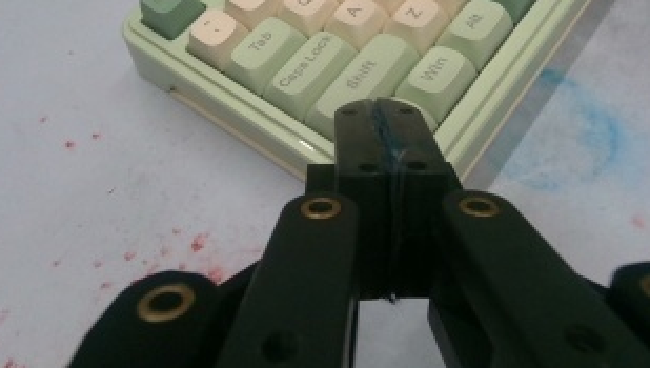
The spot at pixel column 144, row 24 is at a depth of 17.9 cm.
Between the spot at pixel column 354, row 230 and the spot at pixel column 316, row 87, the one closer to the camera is the spot at pixel column 354, row 230.
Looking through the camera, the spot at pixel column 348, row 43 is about 15.2 cm away.
